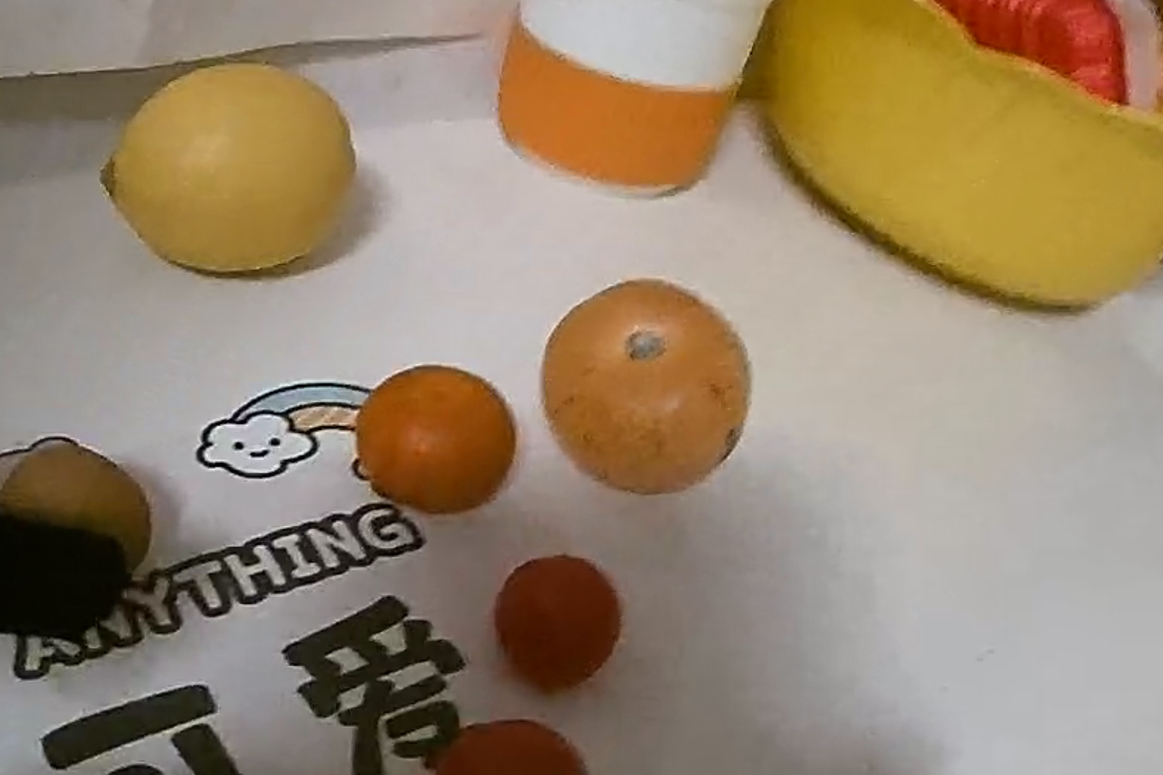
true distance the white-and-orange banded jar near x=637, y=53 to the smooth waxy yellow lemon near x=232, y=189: 14.1 cm
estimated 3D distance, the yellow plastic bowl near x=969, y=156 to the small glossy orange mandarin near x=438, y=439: 21.0 cm
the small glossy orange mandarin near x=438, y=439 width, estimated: 3.4 cm
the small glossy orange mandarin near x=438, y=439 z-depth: 22.4 cm
